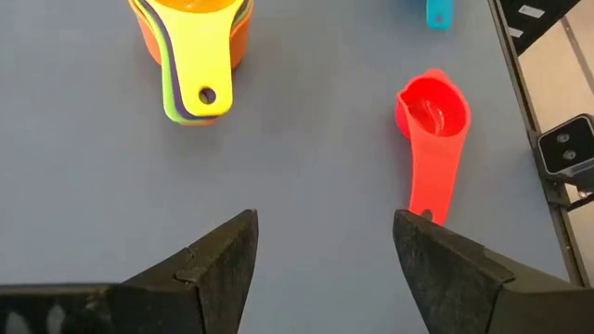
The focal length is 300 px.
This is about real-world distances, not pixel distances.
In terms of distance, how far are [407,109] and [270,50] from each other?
0.468 ft

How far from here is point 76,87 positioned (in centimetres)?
22.8

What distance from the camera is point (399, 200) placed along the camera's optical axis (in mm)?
245

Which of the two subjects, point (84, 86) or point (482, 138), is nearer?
point (84, 86)

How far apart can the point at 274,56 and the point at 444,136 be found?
6.79 inches

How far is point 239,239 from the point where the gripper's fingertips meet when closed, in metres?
0.038

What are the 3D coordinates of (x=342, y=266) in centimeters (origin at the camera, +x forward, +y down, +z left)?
(21.1, 6.8, -3.0)

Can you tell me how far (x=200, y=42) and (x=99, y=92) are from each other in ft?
0.328

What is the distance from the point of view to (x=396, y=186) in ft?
0.824

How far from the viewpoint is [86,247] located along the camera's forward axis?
18.1cm

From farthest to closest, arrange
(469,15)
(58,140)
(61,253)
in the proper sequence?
(469,15)
(58,140)
(61,253)

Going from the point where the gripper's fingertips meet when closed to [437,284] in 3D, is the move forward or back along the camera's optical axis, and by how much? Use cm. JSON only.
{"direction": "back", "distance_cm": 3.2}

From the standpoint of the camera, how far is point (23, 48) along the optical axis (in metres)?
0.232

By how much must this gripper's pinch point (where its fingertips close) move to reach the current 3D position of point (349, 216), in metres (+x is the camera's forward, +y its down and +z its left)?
(0.120, 0.016, -0.028)

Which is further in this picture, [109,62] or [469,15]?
[469,15]

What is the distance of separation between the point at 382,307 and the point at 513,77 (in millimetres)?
329

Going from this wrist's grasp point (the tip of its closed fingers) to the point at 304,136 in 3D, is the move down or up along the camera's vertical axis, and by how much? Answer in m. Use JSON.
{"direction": "up", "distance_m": 0.047}

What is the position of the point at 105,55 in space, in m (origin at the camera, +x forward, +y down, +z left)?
(0.246, -0.095, 0.161)

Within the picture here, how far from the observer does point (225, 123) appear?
24.2 cm

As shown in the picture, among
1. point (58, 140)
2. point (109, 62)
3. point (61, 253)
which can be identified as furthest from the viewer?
point (109, 62)

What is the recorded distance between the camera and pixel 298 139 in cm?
25.1

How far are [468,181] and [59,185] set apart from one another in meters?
0.319

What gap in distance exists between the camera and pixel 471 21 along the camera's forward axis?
39.7 centimetres

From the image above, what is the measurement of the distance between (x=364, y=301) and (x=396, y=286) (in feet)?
0.090

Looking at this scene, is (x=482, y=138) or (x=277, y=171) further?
(x=482, y=138)

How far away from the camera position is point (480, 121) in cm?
31.1

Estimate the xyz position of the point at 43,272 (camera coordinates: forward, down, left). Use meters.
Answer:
(0.171, 0.059, 0.147)
